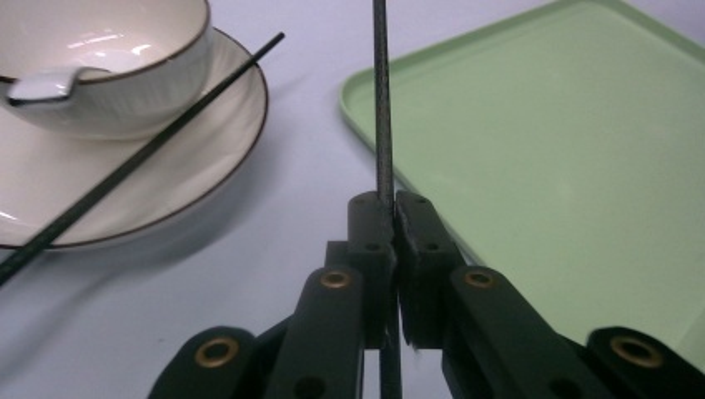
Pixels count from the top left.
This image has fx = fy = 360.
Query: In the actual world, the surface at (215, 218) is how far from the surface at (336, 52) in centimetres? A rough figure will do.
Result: 18 cm
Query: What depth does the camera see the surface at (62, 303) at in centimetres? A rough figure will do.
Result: 17 cm
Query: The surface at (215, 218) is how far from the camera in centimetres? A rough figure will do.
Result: 20 cm
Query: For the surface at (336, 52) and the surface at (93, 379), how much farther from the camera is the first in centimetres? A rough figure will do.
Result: 15 cm
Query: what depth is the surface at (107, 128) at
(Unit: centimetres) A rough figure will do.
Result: 18 cm
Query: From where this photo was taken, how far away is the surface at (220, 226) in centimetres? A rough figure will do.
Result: 20 cm
